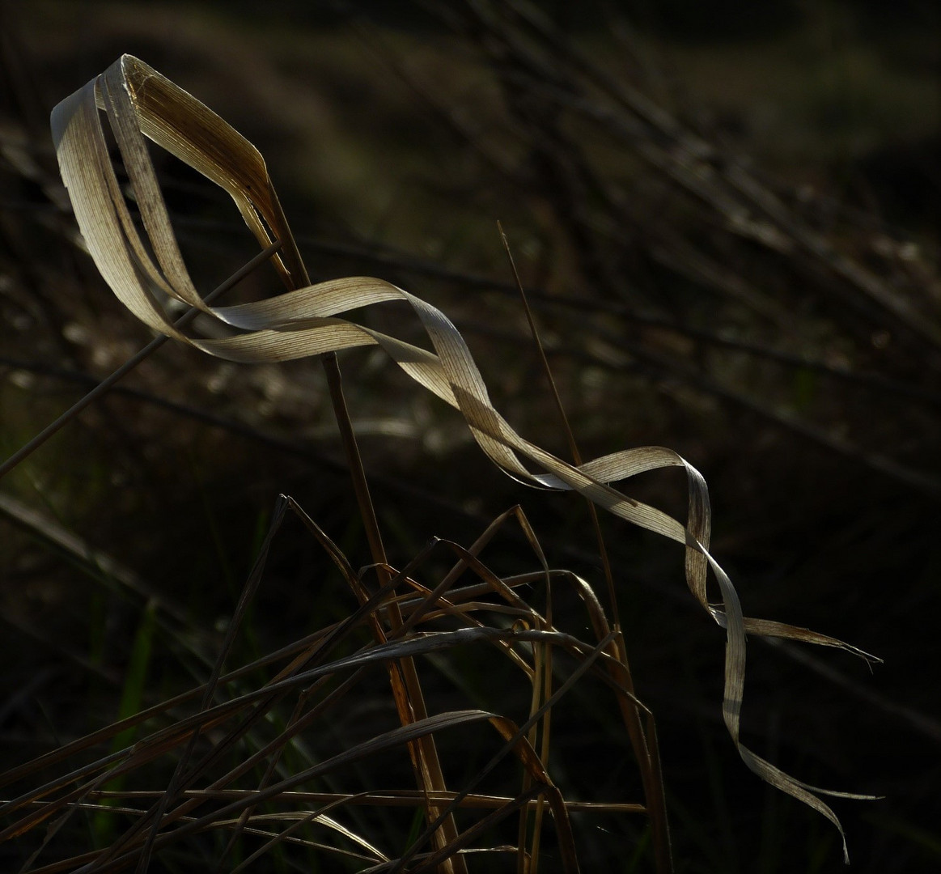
Can you tell how far the thin vertical stalk @ [629, 710] is from the camera? I need it in centimeters. Answer in JSON. -> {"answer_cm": 37.2}
How far from the camera would you say the pale tan leaf ribbon @ [328, 331] is? I need it in centimeters. Answer in JSON. -> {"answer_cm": 32.8}
Is the spot at pixel [242, 183] less than 70 cm away from where the picture was taken? Answer in JSON. -> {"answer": true}
Tell me how far into the scene the spot at pixel [69, 126] sits, measured from the camera. I need it in centimeters. Answer in JSON. -> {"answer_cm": 32.5}
